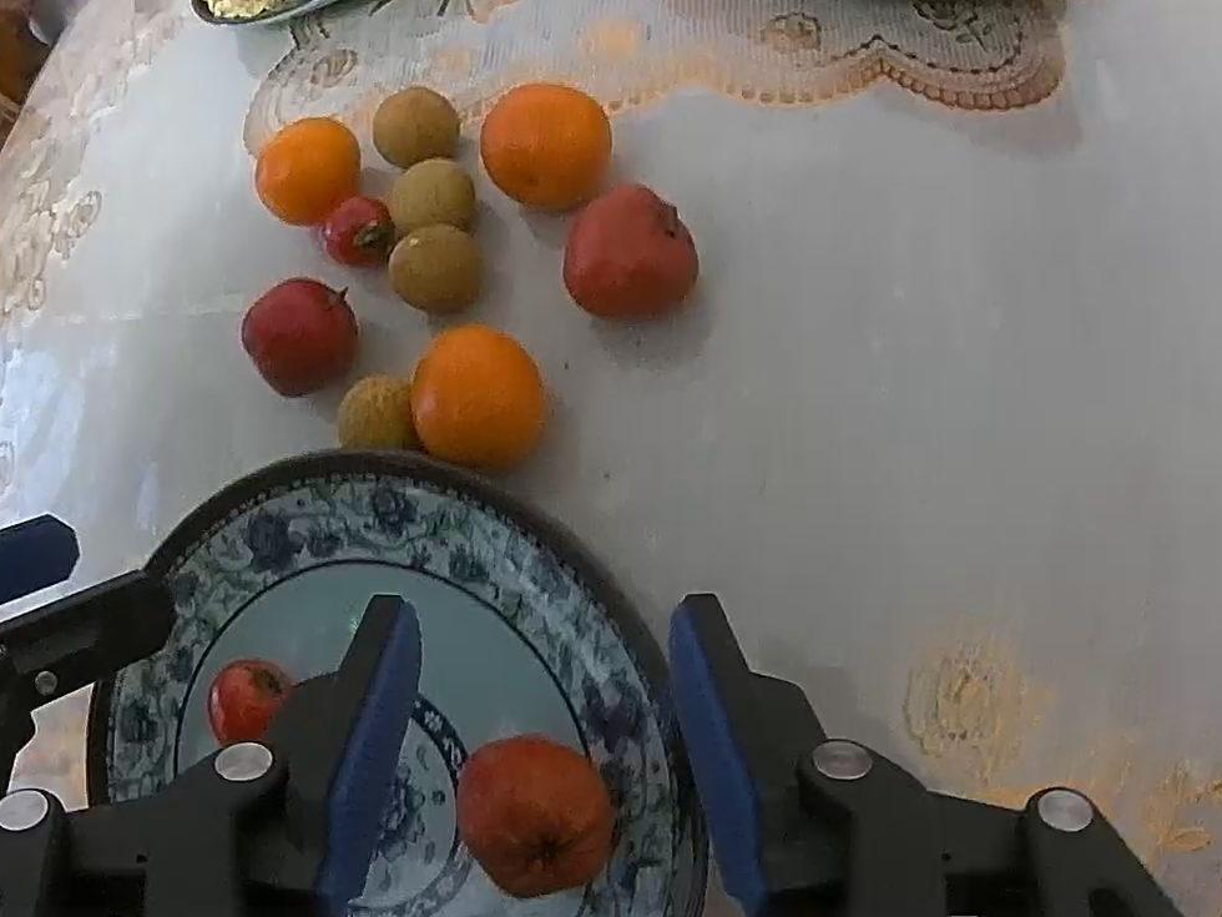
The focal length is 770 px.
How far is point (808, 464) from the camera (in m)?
0.170
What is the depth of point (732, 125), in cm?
20.6
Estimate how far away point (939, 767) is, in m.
0.138
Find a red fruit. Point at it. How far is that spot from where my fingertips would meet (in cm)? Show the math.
Where the fingertips would meet: at (556, 630), depth ~ 12.9 cm
Red fruit: at (301, 332), depth ~ 19.7 cm
Forward = object depth - fingertip depth = 19.7 - 12.9 = 6.8 cm
Right of the fingertips ~ -6.8 cm
Down from the fingertips ~ -6.0 cm
Distance = sqrt(forward**2 + right**2 + down**2) = sqrt(6.8**2 + (-6.8)**2 + (-6.0)**2) = 11.3 cm
